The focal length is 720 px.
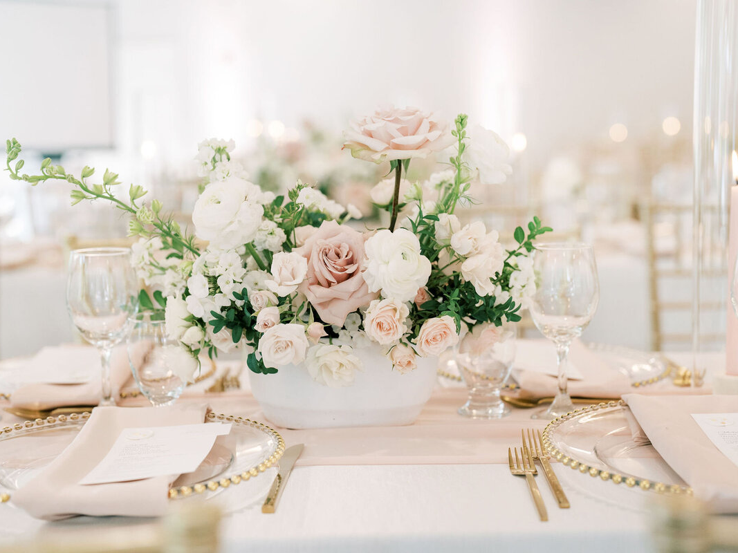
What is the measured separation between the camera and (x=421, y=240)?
84 cm

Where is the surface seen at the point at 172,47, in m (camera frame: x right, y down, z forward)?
(-1.70, -1.99, 6.20)

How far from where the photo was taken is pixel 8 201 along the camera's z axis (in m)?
5.61

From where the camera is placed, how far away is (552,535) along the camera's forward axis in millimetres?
592

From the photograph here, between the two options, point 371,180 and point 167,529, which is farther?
point 371,180

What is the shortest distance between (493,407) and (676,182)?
4.02 meters

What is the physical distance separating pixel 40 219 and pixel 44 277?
2.02m

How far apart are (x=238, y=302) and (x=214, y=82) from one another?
228 inches

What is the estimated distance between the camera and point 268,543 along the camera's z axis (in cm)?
58

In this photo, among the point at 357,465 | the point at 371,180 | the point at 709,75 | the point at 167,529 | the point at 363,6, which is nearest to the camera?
the point at 167,529

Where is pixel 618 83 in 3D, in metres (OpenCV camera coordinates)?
(2.01, -1.55, 5.84)

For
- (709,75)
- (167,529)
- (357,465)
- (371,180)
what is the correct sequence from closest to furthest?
1. (167,529)
2. (357,465)
3. (709,75)
4. (371,180)

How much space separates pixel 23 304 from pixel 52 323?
0.12m

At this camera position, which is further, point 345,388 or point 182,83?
point 182,83

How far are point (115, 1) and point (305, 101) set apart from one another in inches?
71.7

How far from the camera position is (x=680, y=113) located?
580 cm

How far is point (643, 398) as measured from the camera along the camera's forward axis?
2.64 ft

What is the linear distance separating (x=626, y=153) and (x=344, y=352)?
5.52 metres

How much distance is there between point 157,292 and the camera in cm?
96

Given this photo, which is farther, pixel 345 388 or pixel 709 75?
pixel 709 75

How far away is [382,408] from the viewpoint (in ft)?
2.82

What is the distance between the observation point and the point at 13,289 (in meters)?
2.49

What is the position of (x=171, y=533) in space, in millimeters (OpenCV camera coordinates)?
(-101, 131, 365)
